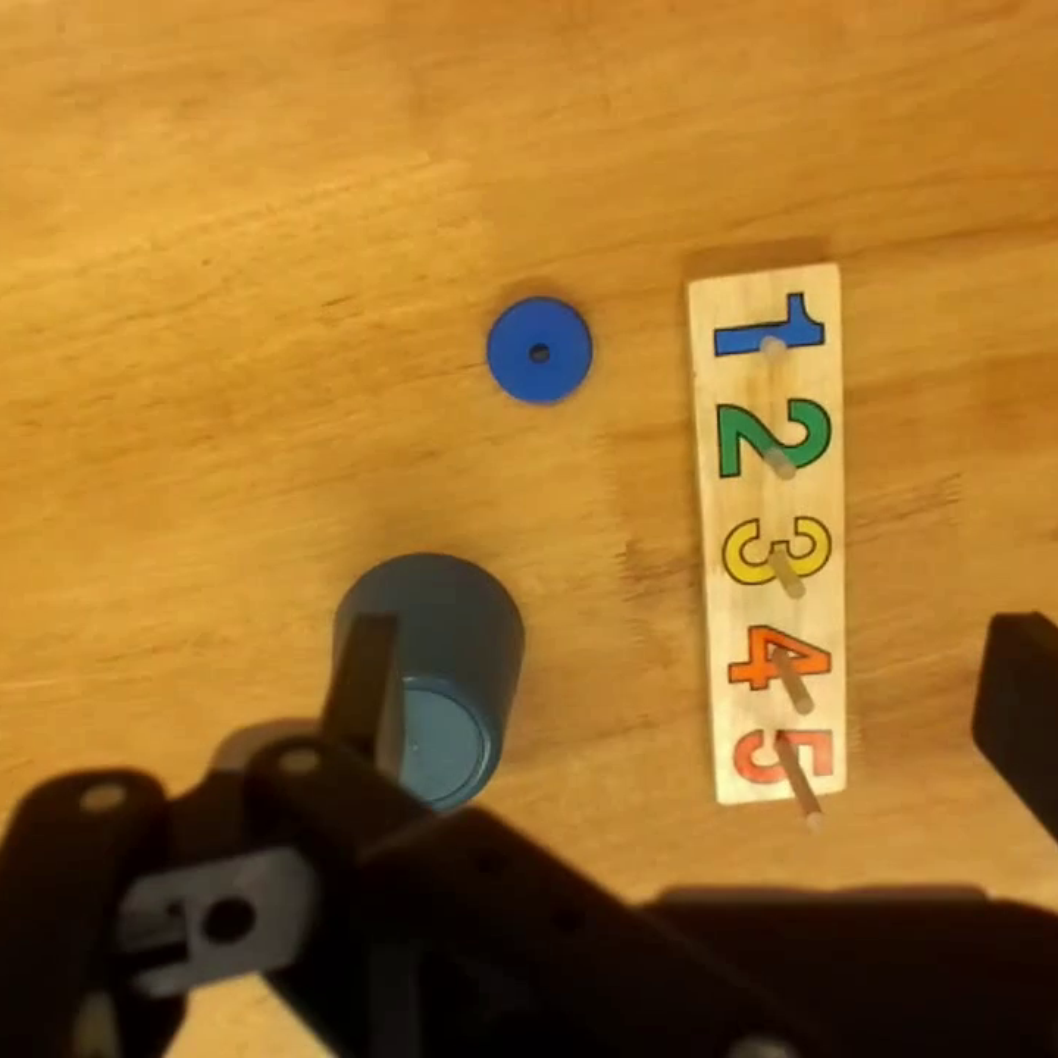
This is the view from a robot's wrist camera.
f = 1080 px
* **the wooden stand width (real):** 2.2 inches
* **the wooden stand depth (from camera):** 16.2 inches
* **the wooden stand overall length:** 8.6 inches
